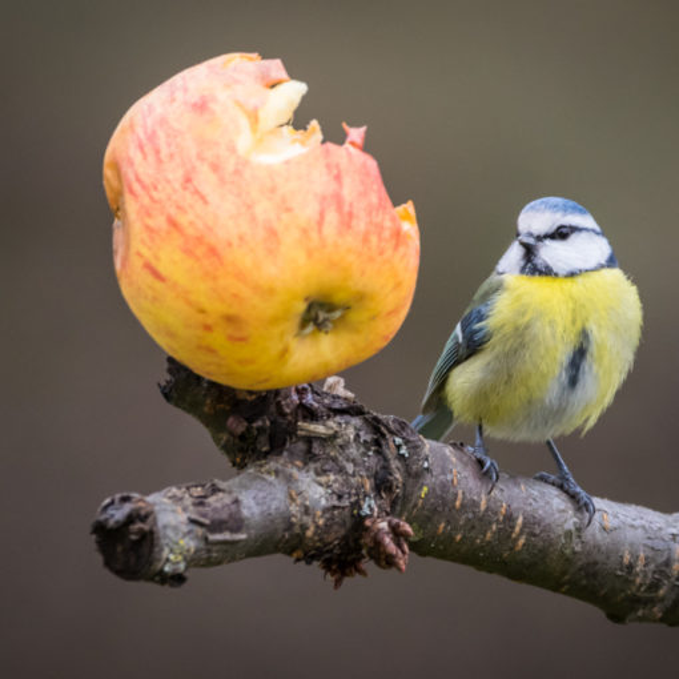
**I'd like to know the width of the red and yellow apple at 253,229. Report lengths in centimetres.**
About 7.8 centimetres, judging by the image.

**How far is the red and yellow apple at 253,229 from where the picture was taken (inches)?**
About 11.4 inches.

